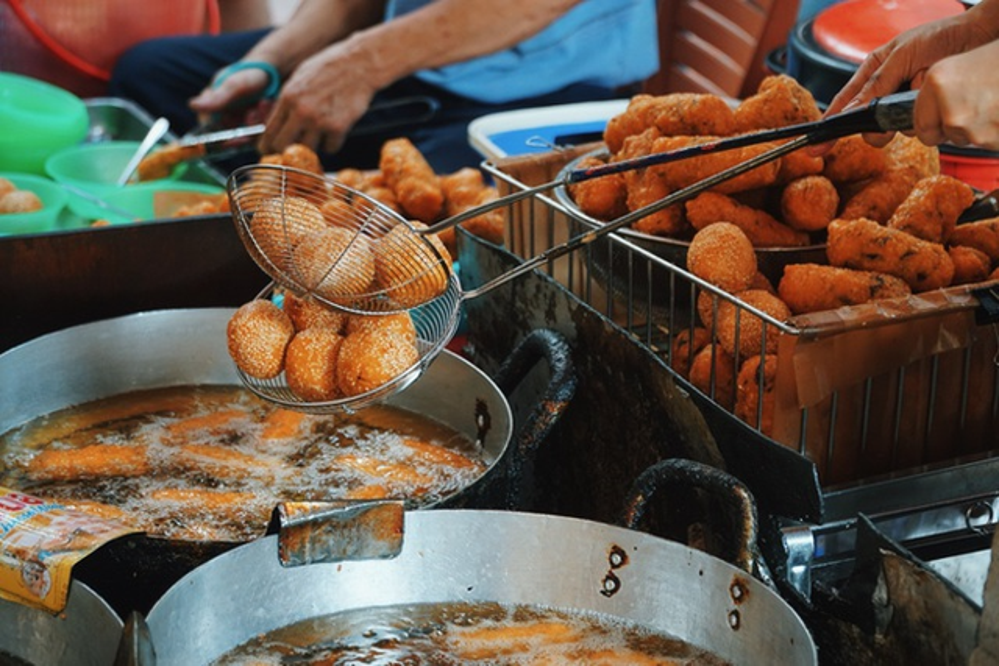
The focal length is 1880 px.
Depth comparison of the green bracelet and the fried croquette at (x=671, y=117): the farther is the green bracelet.
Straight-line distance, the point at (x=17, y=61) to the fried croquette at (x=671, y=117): 4.0 feet.
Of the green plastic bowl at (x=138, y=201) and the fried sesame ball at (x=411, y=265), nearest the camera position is the fried sesame ball.
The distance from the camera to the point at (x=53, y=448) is 4.1 feet.
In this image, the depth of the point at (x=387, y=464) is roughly 4.0 feet.
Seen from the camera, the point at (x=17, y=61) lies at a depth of 7.5 feet.
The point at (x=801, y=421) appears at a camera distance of 3.6 feet.
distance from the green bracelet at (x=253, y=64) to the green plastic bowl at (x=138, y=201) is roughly 1.3 feet
